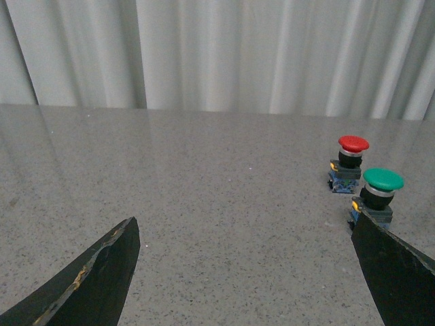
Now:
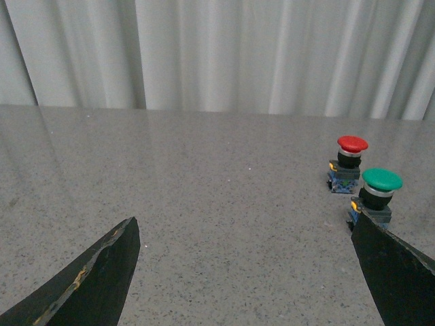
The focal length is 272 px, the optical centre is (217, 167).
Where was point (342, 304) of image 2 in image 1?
[343, 304]
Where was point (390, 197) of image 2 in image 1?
[391, 197]
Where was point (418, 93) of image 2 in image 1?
[419, 93]
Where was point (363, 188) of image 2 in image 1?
[364, 188]
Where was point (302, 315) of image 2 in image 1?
[303, 315]
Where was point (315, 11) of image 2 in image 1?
[315, 11]
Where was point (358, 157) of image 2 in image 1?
[359, 156]
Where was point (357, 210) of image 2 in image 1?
[358, 210]
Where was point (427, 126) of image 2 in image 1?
[428, 126]
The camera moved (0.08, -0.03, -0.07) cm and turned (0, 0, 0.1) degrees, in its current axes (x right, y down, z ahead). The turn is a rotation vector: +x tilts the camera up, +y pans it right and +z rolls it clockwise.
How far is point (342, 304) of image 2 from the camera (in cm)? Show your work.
Same point in image 1: (343, 304)
Lens distortion: small
With the camera's turn undone = (343, 304) rotated by (0, 0, -0.1) degrees = (343, 304)
Parallax in x = 343 - 342 = 1 px, too small to triangulate
Depth by eye: about 23.6 cm
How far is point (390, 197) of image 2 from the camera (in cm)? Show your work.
Same point in image 1: (391, 197)
Lens distortion: small
With the camera's turn undone = (391, 197) rotated by (0, 0, -0.1) degrees = (391, 197)
Parallax in x = 391 - 390 = 1 px, too small to triangulate
Depth by eye: about 28.0 cm
